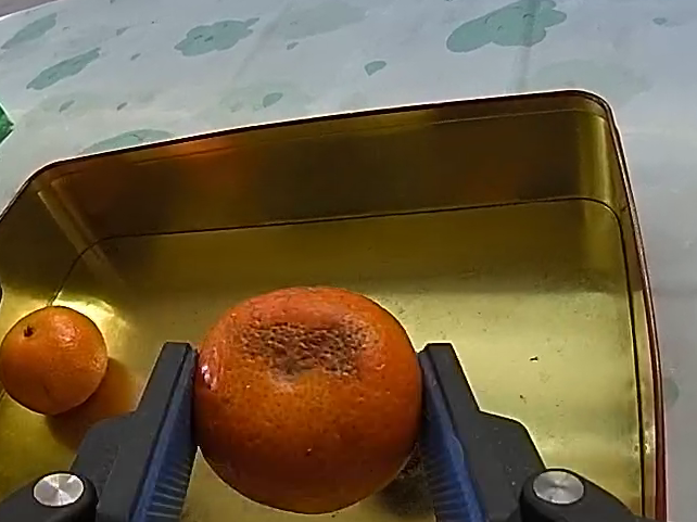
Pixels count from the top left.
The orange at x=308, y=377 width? 3.7 cm
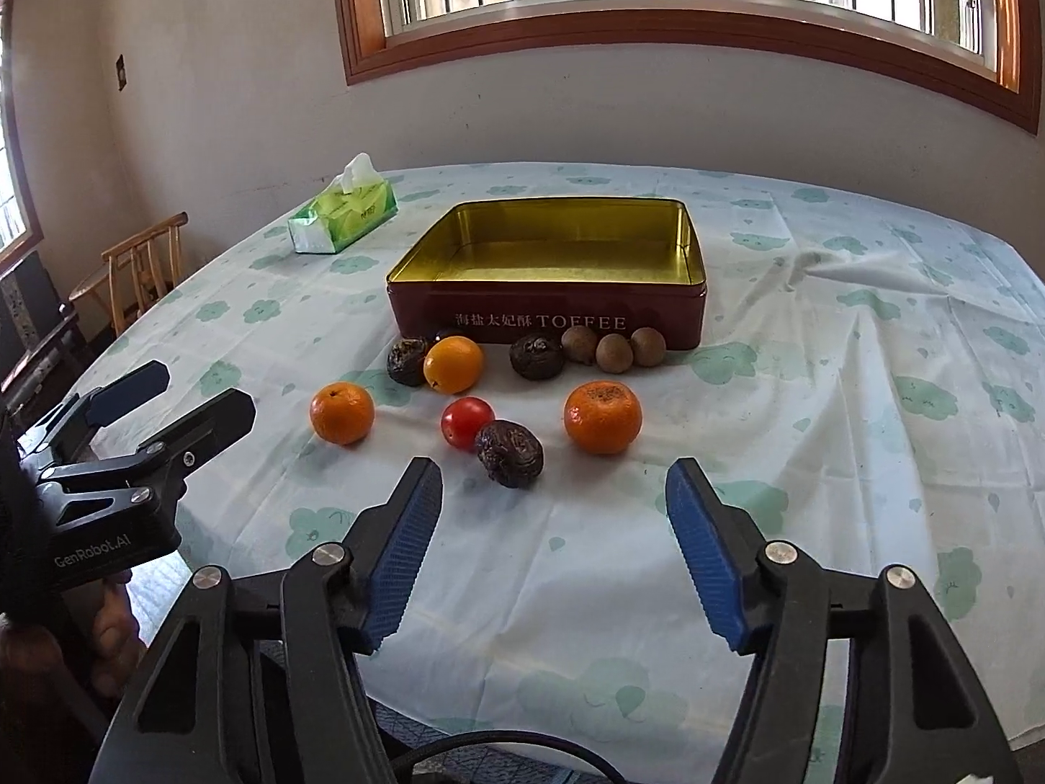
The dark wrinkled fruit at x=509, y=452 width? 3.7 cm
